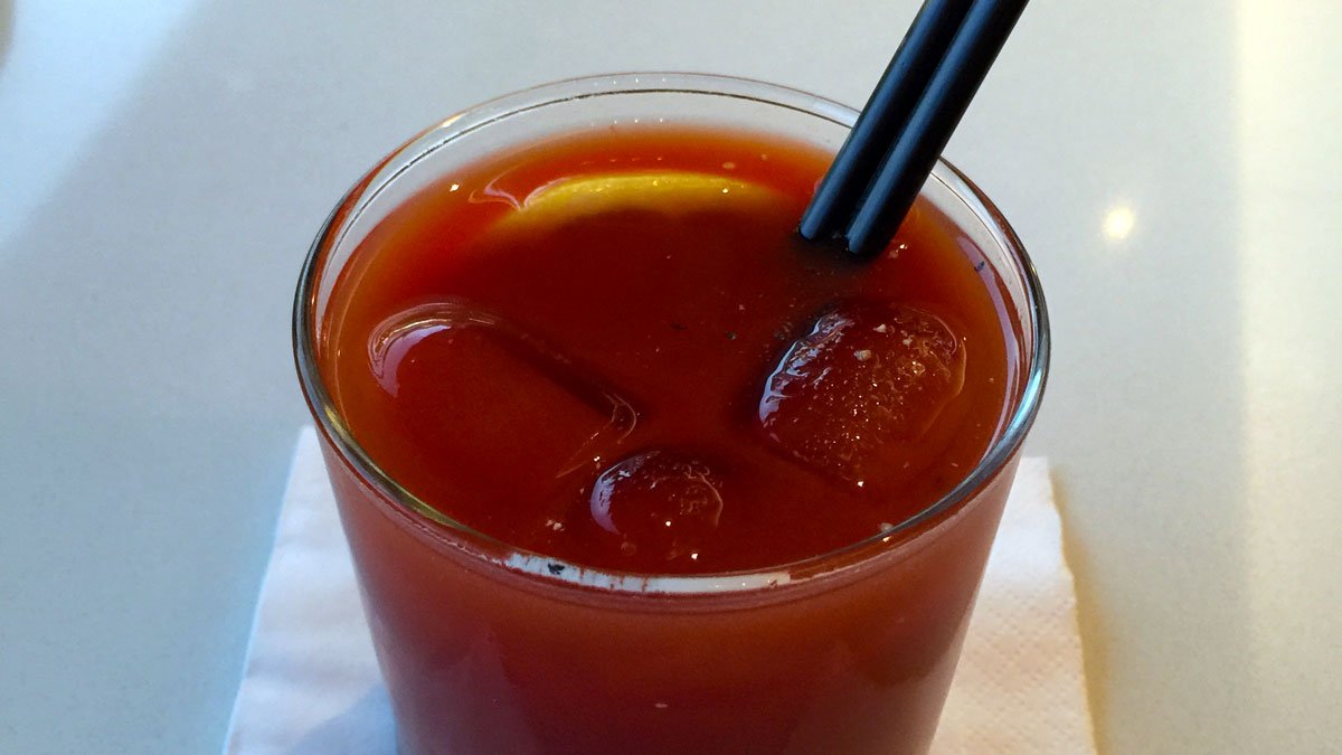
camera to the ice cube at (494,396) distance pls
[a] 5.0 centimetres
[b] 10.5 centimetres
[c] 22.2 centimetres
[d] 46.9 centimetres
c
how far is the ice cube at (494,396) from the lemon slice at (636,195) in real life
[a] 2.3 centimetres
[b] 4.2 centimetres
b
